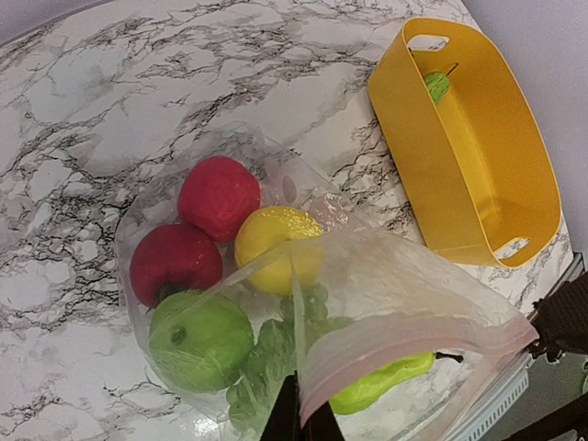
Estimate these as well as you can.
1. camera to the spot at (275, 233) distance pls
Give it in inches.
9.3 inches
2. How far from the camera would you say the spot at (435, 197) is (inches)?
12.5 inches
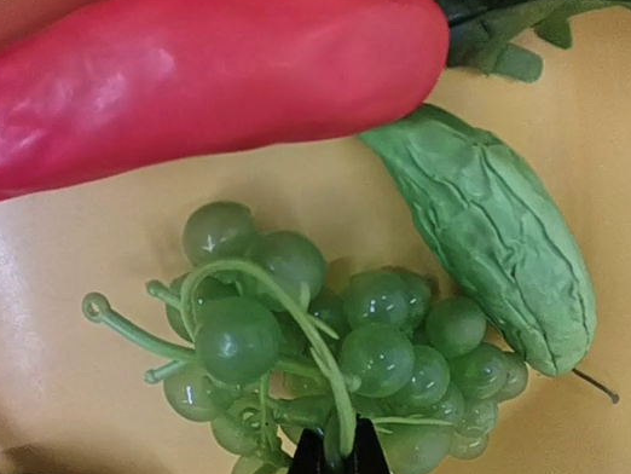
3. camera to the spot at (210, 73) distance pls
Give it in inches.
2.5 inches
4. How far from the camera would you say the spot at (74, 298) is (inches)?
4.1 inches
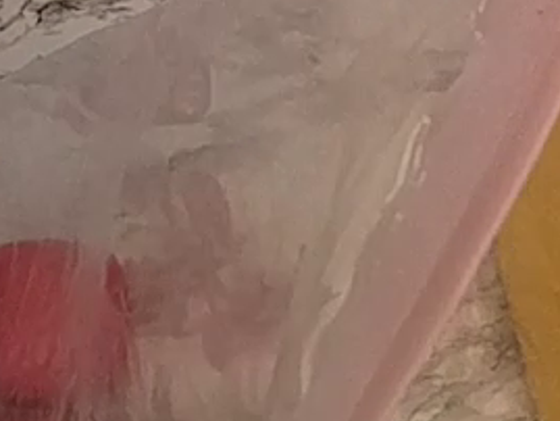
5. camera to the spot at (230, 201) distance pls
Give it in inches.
13.6 inches
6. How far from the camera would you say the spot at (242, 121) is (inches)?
14.3 inches
